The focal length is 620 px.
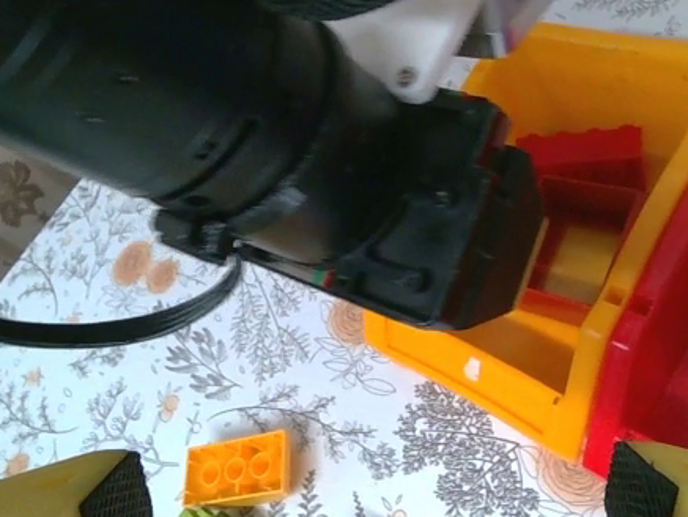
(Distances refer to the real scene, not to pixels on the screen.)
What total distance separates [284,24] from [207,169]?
0.108ft

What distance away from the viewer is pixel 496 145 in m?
0.162

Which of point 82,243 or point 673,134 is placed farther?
point 82,243

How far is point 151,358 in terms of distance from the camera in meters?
0.430

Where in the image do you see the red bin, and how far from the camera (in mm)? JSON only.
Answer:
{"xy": [680, 336], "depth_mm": 254}

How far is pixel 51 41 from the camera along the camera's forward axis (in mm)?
91

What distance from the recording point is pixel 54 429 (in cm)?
44.2

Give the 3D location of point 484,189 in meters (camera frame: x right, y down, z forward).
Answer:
(0.036, -0.017, 0.155)

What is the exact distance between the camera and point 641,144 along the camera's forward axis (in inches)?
11.66

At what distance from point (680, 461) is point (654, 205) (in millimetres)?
174

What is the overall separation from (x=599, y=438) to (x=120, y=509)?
0.652 feet

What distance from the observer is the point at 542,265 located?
32.2 centimetres

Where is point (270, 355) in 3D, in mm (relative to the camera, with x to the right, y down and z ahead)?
(-45, 59, 383)

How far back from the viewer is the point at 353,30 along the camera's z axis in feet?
0.547

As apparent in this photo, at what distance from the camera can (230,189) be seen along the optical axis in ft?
0.433

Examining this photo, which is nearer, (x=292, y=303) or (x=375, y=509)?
(x=375, y=509)

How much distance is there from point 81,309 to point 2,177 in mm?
201

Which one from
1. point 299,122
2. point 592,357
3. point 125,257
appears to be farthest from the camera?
point 125,257
